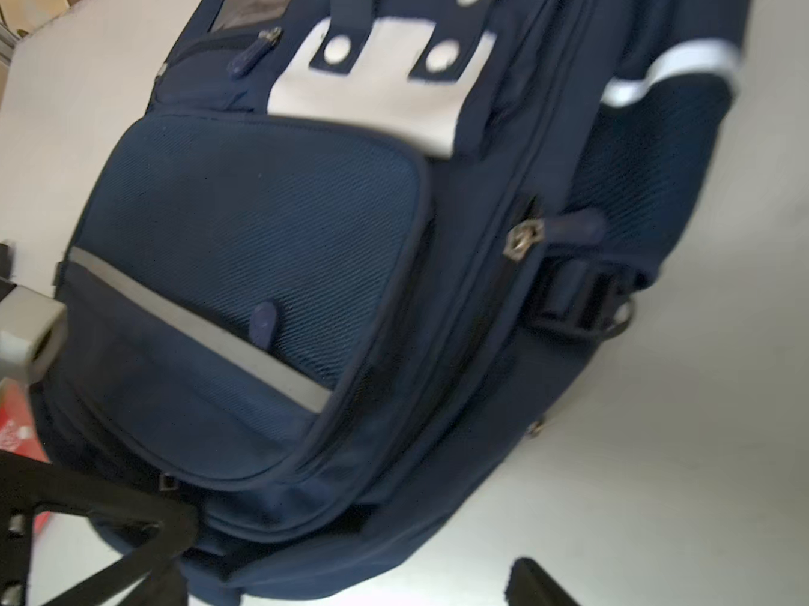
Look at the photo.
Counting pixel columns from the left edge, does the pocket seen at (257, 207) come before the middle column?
yes
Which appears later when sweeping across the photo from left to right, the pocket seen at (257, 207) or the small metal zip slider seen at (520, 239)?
the small metal zip slider
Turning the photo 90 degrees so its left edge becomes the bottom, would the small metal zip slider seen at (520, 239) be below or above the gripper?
above
